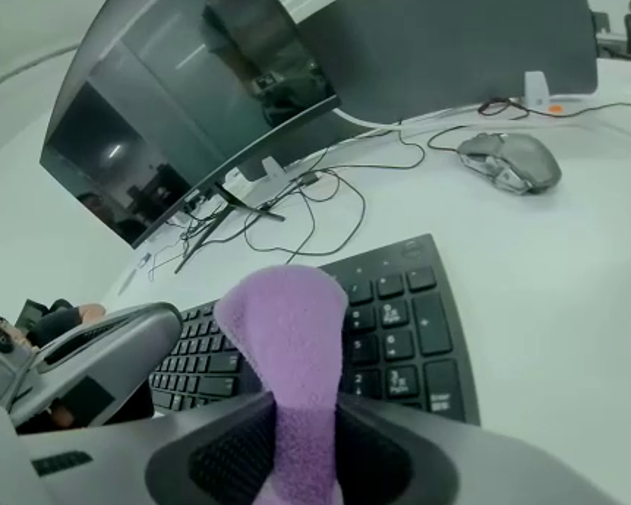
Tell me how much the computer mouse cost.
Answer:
I can't tell the mouse's price from a photo.
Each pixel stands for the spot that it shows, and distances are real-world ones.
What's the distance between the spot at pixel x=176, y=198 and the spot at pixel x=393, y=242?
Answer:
16.5 inches
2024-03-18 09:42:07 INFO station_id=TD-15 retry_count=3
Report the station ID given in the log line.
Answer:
The station ID is TD-15.
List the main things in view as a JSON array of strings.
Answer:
["monitor", "keyboard", "computer mouse", "purple cloth", "cables", "white desk", "gripper"]
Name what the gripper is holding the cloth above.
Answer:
A black keyboard.
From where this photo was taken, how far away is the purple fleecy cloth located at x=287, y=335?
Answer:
3.8 inches
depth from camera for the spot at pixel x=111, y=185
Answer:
14.8 inches
